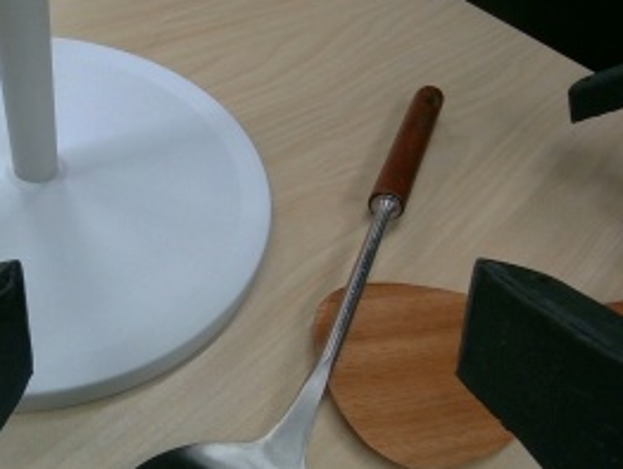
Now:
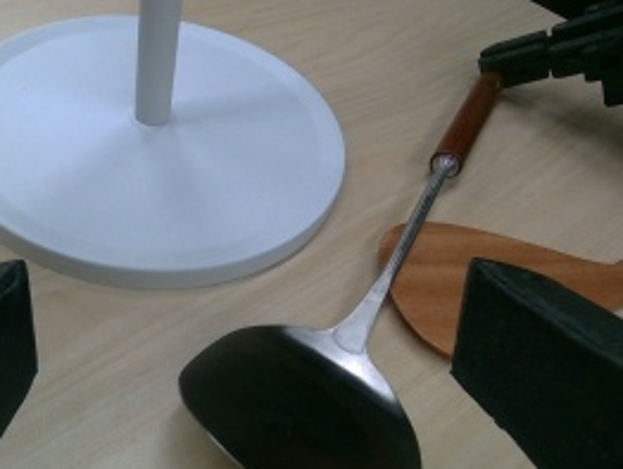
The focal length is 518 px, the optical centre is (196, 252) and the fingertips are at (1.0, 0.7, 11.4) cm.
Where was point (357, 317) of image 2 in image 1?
[294, 416]
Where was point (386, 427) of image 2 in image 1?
out of view
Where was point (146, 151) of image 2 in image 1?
[27, 217]
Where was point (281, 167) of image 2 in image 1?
[195, 226]
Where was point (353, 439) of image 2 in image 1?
out of view
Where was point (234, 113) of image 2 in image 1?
[138, 156]
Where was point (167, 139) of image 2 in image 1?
[54, 198]
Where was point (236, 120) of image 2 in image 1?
[140, 166]
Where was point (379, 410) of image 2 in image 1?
out of view
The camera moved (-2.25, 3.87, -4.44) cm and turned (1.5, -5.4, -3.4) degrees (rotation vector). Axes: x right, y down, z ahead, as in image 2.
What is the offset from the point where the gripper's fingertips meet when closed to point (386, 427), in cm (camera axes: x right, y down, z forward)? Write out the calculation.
Same point in image 1: out of view, so can't triangulate
Depth by eye ~ 14.5 cm
Right of the camera = (x - centre x) * depth / focal length = (386 - 196) * 14.5 / 518 = 5.3 cm
Down from the camera = (y - centre y) * depth / focal length = (427 - 252) * 14.5 / 518 = 4.9 cm
From the fingertips = (right, down, depth) - fingertips = (5.3, 4.9, 14.5) - (1.0, 0.7, 11.4) = (4.3, 4.2, 3.1) cm
Would the fingertips close on that exact spot? no
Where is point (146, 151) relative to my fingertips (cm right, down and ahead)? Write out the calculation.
Same point in image 1: (27, 217)
Lens distortion: small
With the camera's turn undone = (27, 217) rotated by (-1.5, 5.4, 3.4) degrees = (82, 223)
Parallax in y = 223 - 151 = 72 px
Pixels from centre = 223 - 252 = -29 px
Depth = (focal length * move down - pixels from centre * move ahead) / parallax = (518 * 3.87 - (-29) * (-4.44)) / 72 = (2004.66 - 128.76) / 72 = 1875.9 / 72 = 26.1 cm
Right of the camera = (x - centre x) * depth / focal length = (146 - 196) * 26.1 / 518 = -2.5 cm
Down from the camera = (y - centre y) * depth / focal length = (151 - 252) * 26.1 / 518 = -5.1 cm
From the fingertips = (right, down, depth) - fingertips = (-2.5, -5.1, 26.1) - (1.0, 0.7, 11.4) = (-3.5, -5.8, 14.7) cm
Would the fingertips close on that exact spot? no
